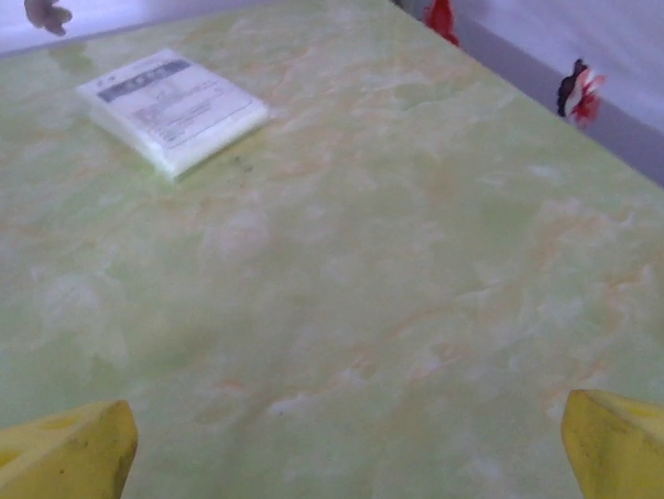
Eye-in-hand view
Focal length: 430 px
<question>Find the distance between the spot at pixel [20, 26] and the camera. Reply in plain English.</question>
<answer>It's roughly 14.0 inches from the lens.</answer>
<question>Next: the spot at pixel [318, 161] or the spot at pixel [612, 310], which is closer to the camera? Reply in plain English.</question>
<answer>That would be the spot at pixel [612, 310].</answer>
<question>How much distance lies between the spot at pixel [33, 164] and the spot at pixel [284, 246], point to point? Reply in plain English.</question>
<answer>roughly 6.6 inches</answer>
